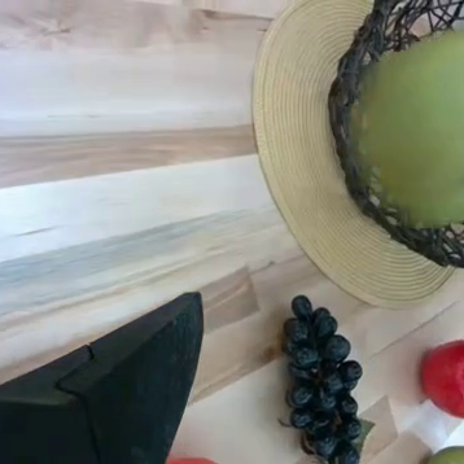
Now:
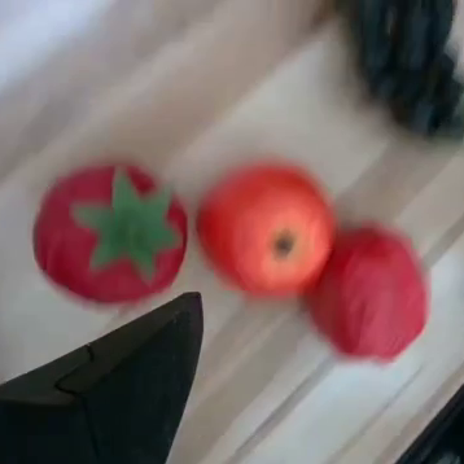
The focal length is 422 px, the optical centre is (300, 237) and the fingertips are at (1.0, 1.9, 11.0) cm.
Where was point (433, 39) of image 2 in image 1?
[342, 394]
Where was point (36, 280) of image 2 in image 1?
out of view
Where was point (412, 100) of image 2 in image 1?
[319, 435]
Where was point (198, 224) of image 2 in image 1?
out of view
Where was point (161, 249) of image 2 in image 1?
out of view
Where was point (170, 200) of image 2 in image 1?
out of view
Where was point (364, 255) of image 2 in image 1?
out of view
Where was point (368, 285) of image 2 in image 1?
out of view
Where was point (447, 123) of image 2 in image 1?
[343, 457]
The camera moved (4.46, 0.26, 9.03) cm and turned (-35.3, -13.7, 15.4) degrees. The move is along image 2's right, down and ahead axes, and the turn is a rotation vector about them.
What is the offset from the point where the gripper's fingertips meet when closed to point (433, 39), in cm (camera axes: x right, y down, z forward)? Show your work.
Match in image 1: (342, 394)
Lens distortion: small
Without the rotation = (342, 394) rotated by (35.3, 13.7, -15.4) degrees = (454, 95)
Shift in y = 95 - 39 = 56 px
Pixels from centre = 95 - 237 = -142 px
Depth = (focal length · move down - pixels from centre · move ahead) / shift = (422 · 0.26 - (-142) · 9.03) / 56 = (109.72 - (-1282.26)) / 56 = 1391.98 / 56 = 24.9 cm
Right of the camera ≈ 7.9 cm
Down from the camera ≈ -11.8 cm
Offset = (right, down, depth) - fingertips = (7.9, -11.8, 24.9) - (1.0, 1.9, 11.0) = (6.9, -13.7, 13.9) cm
Would the fingertips close on that exact spot? no
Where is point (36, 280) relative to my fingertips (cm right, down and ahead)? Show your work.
Match in image 1: out of view, so can't triangulate
Depth ≈ 21.8 cm
Right of the camera ≈ -13.8 cm
Down from the camera ≈ 2.2 cm
Offset = (right, down, depth) - fingertips = (-13.8, 2.2, 21.8) - (1.0, 1.9, 11.0) = (-14.8, 0.3, 10.8) cm
Would the fingertips close on that exact spot? no
